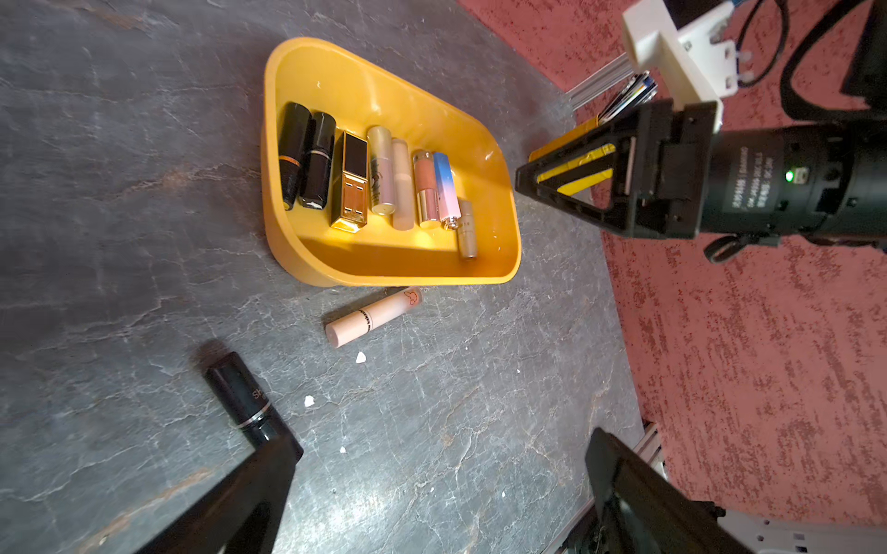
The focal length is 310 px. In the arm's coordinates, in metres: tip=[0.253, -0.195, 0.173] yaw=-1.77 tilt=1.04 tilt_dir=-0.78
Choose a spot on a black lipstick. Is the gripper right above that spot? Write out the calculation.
Black lipstick: pixel (242, 400)
Where the gripper would land: (283, 420)
Gap right in the image ≈ -0.026 m
Gap up in the image ≈ 0.011 m
Image right, in the arm's axes = (cos(yaw), sin(yaw)) = (cos(-1.77), sin(-1.77)) = (-0.198, -0.980)
Image up, in the arm's axes = (-sin(yaw), cos(yaw)) = (0.980, -0.198)
Move = gap right × image right + gap up × image up = -0.026 × (-0.198, -0.980) + 0.011 × (0.980, -0.198) = (0.016, 0.023) m
Goal = tip + move = (0.253, -0.195) + (0.016, 0.023) = (0.269, -0.172) m
Length of the move = √(0.016² + 0.023²) = 0.028 m
Lined up (within 0.02 m)? 0.028 ≥ 0.02, so no
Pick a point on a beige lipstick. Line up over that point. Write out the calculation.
Beige lipstick: pixel (374, 316)
Where the gripper would land: (283, 420)
Gap right in the image ≈ 0.058 m
Gap up in the image ≈ 0.069 m
Image right, in the arm's axes = (cos(yaw), sin(yaw)) = (cos(-1.77), sin(-1.77)) = (-0.198, -0.980)
Image up, in the arm's axes = (-sin(yaw), cos(yaw)) = (0.980, -0.198)
Move = gap right × image right + gap up × image up = 0.058 × (-0.198, -0.980) + 0.069 × (0.980, -0.198) = (0.056, -0.071) m
Goal = tip + move = (0.253, -0.195) + (0.056, -0.071) = (0.309, -0.266) m
Length of the move = √(0.056² + (-0.071)²) = 0.090 m
Lined up before the move (within 0.02 m)? 0.090 ≥ 0.02, so no
